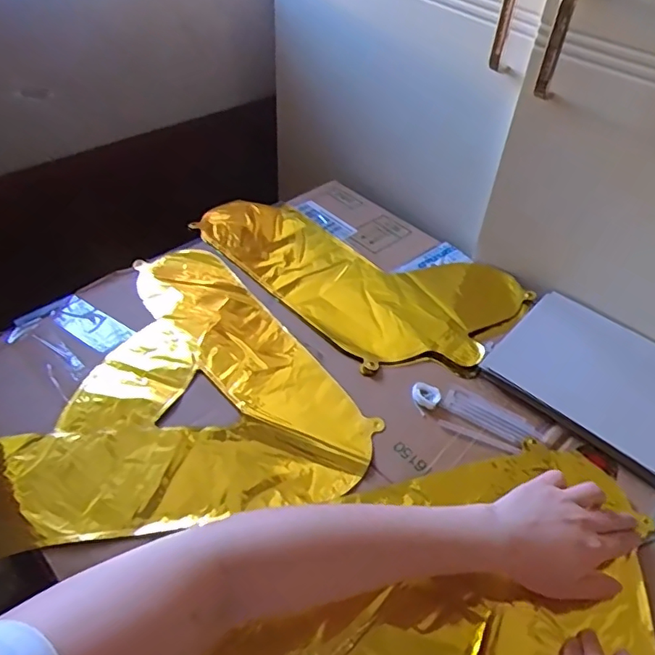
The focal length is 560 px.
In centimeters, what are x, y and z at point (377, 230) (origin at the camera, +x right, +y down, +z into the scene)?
(6.9, -13.4, 77.6)

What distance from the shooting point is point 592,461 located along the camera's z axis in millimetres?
527

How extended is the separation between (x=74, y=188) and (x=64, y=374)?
1.741 ft

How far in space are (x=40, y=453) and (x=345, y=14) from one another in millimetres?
899

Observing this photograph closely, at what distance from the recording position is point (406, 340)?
24.47 inches

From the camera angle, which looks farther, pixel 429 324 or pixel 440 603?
pixel 429 324

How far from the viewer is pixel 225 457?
0.51 metres

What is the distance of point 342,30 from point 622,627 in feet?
3.29

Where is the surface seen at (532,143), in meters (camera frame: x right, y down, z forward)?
(0.228, -0.204, 0.619)

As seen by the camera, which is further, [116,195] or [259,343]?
[116,195]

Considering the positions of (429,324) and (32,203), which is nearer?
(429,324)

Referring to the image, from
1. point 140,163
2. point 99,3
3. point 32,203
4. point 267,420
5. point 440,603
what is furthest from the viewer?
point 140,163

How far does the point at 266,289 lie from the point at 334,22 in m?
0.61

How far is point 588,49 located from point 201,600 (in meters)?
0.57

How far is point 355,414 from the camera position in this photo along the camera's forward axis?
55.5cm

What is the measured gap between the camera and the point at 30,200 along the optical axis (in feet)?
3.12

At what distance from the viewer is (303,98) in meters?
1.07

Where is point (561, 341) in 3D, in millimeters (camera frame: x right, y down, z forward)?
(260, 16, 620)

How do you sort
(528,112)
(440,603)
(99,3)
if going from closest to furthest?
(440,603)
(528,112)
(99,3)

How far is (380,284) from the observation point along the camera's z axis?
2.276 feet

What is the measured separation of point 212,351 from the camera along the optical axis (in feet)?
1.97

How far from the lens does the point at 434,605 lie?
1.450 feet

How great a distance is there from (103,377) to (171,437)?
0.359 feet
